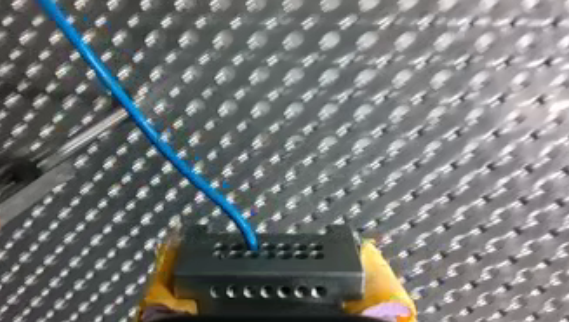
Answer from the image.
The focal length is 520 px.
How far back from the lens is pixel [555, 140]? No need to be exact. Approximately 294 millimetres
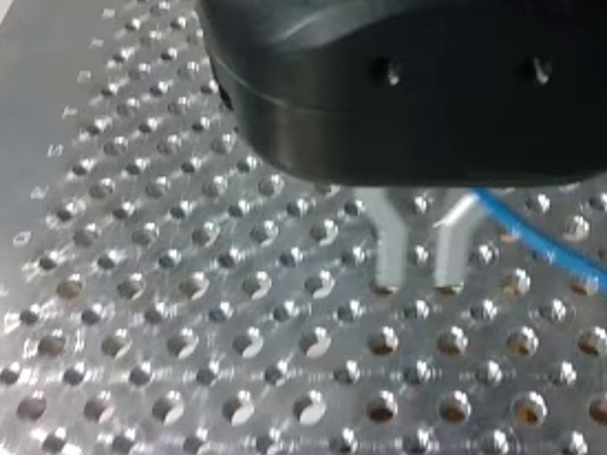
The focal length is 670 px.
How far back from the lens is pixel [124, 124]? No need to be exact. Approximately 263 millimetres
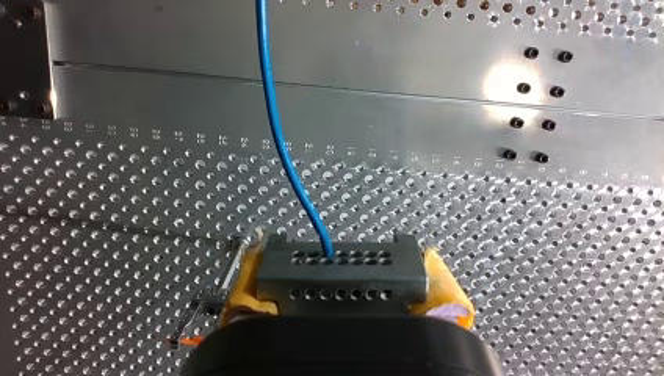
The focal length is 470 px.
How far back from the lens is pixel [418, 83]? No need to be exact. Approximately 421 millimetres
